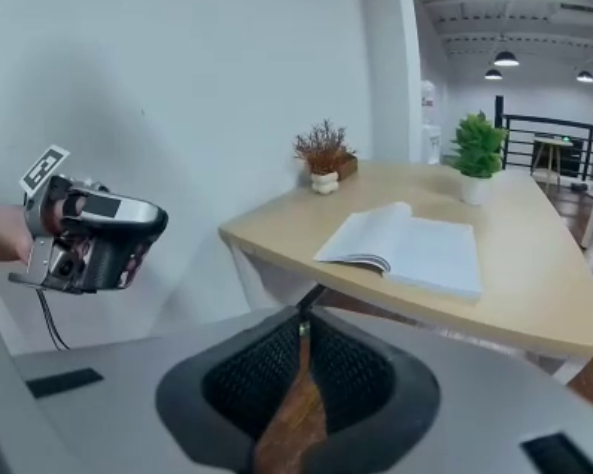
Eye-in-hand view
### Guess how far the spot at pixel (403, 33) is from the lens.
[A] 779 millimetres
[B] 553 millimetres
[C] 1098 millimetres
C

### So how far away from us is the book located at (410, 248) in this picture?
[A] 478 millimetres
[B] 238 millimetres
A

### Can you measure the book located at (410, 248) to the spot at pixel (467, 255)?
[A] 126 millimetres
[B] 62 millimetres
A

